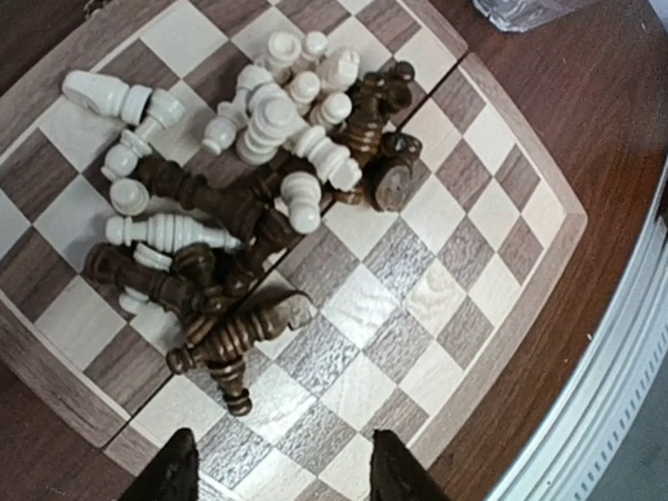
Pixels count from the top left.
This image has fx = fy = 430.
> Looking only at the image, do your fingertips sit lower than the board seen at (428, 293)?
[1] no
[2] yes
2
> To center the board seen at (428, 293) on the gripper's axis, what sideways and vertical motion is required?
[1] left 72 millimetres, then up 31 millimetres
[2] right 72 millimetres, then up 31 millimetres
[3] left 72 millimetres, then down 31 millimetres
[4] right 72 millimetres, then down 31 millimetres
4
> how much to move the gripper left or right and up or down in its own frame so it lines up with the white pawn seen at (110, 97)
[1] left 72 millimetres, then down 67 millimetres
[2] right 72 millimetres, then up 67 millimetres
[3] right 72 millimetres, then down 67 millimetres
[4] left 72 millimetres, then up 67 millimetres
4
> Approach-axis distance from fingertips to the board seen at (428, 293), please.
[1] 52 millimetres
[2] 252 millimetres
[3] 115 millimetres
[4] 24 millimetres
3
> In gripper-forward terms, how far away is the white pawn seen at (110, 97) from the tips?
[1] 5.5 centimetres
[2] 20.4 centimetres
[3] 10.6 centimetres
3
